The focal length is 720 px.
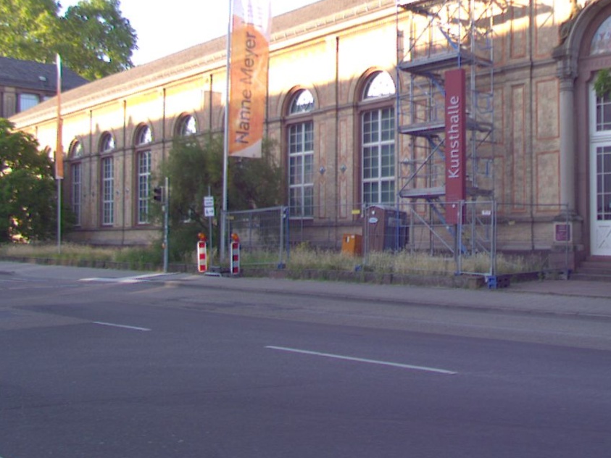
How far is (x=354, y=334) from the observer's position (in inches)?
464

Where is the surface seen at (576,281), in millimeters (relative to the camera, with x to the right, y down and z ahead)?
(7543, 1437, 19394)

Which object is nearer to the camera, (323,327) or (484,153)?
(323,327)

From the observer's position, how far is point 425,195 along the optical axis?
72.2 feet

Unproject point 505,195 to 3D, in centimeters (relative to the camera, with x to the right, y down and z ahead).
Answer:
(633, -104, 2229)

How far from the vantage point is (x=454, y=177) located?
19.7 metres

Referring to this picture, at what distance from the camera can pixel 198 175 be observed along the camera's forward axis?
92.0ft

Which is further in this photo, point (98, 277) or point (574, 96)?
point (98, 277)

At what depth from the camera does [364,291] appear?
64.9 ft

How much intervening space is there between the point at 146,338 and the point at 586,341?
6.76 meters

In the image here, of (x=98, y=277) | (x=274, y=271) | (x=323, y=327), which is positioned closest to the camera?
(x=323, y=327)

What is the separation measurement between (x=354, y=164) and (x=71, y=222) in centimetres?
2555

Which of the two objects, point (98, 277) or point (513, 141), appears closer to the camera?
point (513, 141)

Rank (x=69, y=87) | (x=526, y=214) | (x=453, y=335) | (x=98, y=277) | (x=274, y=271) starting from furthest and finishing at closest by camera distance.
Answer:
(x=69, y=87) → (x=98, y=277) → (x=274, y=271) → (x=526, y=214) → (x=453, y=335)

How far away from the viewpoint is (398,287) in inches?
780

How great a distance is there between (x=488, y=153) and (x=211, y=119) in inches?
726

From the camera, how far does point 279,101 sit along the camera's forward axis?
108 feet

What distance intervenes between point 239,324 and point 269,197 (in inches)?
561

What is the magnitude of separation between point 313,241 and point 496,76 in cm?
1149

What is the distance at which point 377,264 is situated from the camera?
21487mm

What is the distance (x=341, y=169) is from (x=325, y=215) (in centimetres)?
206

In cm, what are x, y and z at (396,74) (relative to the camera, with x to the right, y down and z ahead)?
(291, -481, 2290)

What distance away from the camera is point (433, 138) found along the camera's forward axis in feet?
78.0
